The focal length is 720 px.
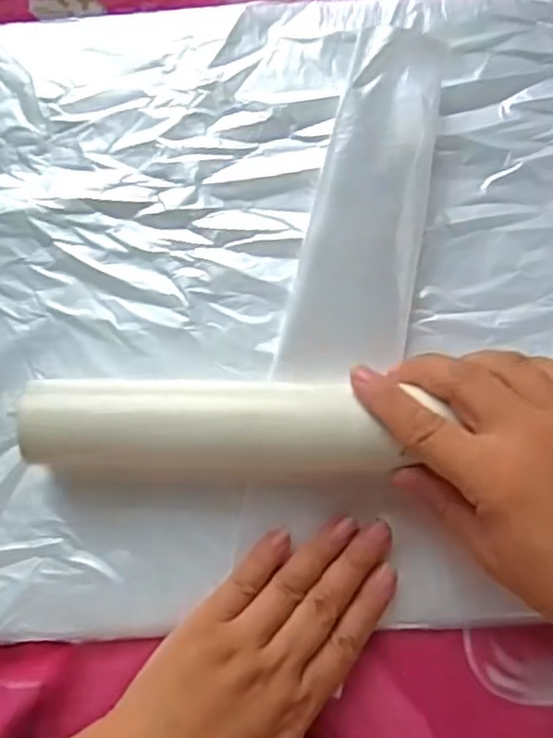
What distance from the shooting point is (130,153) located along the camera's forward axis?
362mm

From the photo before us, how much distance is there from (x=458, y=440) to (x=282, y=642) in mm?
121

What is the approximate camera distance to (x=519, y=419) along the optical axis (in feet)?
0.925

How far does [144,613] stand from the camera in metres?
0.342

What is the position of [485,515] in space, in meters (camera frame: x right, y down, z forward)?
(0.079, 0.056, 0.280)

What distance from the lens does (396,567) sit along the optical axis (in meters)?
0.342

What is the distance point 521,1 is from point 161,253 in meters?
0.222

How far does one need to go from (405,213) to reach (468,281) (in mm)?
46

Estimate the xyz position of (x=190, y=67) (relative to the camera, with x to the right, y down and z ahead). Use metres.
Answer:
(-0.044, -0.155, 0.366)

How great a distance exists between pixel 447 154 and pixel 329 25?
0.297ft

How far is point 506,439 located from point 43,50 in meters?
0.298

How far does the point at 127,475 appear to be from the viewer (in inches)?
13.09

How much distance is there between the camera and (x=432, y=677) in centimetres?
34.0

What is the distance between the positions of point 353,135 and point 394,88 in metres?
0.028

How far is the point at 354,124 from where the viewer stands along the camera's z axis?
0.337 meters

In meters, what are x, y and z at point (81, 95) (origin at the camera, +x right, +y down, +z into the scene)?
(-0.101, -0.142, 0.365)

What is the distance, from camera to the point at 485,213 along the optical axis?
0.358 metres

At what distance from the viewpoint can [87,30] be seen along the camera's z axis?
371 mm
